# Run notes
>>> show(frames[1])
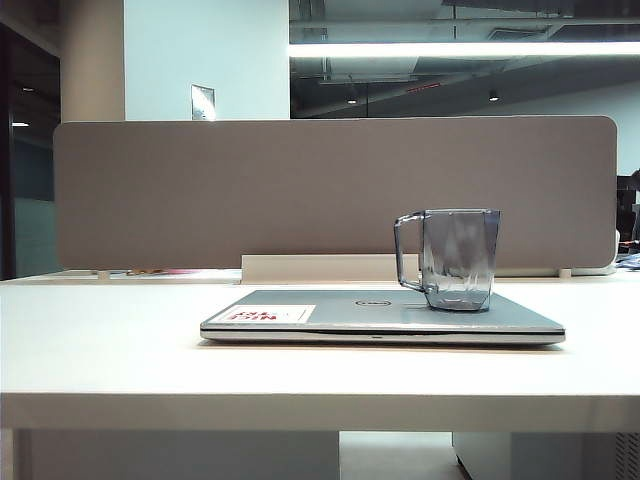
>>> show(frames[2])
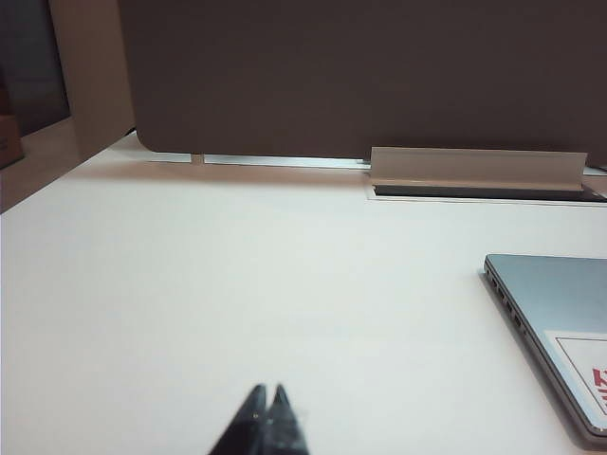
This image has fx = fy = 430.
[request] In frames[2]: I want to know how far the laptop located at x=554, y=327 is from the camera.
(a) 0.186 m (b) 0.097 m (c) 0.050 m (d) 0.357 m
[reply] (d)
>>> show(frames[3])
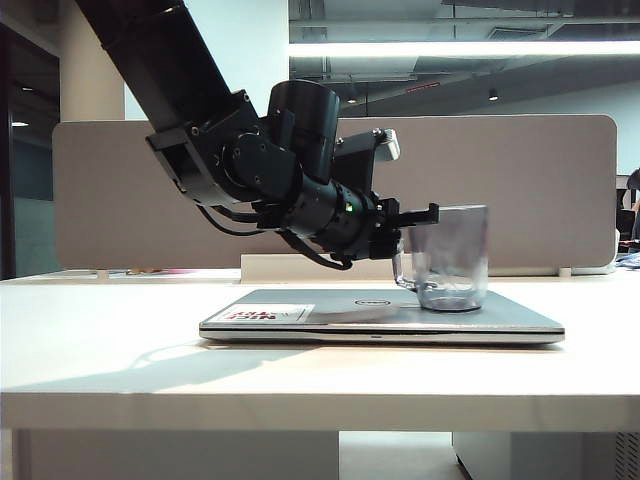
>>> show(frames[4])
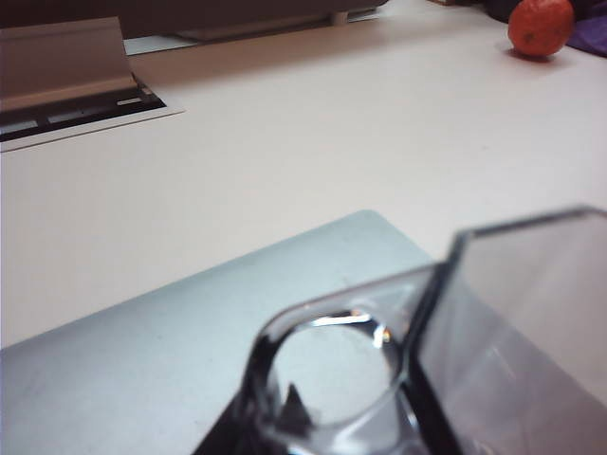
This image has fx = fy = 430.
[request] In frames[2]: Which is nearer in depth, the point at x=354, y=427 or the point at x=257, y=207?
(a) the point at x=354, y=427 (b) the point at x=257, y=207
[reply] (a)
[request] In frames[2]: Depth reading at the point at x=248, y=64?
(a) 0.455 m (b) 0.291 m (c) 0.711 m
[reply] (c)
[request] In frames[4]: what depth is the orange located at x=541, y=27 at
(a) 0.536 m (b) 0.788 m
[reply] (a)
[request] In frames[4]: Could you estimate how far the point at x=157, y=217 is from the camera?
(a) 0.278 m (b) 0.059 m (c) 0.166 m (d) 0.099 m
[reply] (a)
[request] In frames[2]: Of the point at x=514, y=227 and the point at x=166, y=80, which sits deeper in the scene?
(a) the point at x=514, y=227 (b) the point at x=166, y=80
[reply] (b)
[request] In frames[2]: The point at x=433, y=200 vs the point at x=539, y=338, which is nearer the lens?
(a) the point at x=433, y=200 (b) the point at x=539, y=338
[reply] (b)
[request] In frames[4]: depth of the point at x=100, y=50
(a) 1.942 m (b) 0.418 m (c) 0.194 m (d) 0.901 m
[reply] (b)
